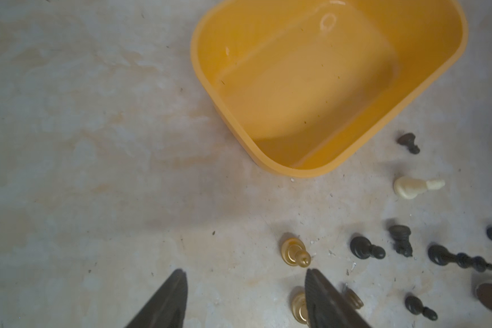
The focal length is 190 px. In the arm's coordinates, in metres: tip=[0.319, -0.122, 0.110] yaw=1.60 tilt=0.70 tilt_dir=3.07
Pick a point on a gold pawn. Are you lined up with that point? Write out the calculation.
Gold pawn: at (295, 253)
Spot straight below the gripper: (230, 241)
Error right in the picture ≈ 0.059 m
Error up in the picture ≈ -0.008 m
Picture right, in the arm's axes = (cos(yaw), sin(yaw)) = (cos(1.60), sin(1.60)) = (-0.029, 1.000)
Picture up, in the arm's axes = (-sin(yaw), cos(yaw)) = (-1.000, -0.029)
Move = error right * picture right + error up * picture up = 0.059 * (-0.029, 1.000) + (-0.008) * (-1.000, -0.029) = (0.006, 0.059) m
New position = tip + move = (0.319, -0.122) + (0.006, 0.059) = (0.325, -0.063) m
Length of the move = sqrt(0.006^2 + 0.059^2) = 0.059 m
Lined up (within 0.02 m)? 0.059 >= 0.02, so no
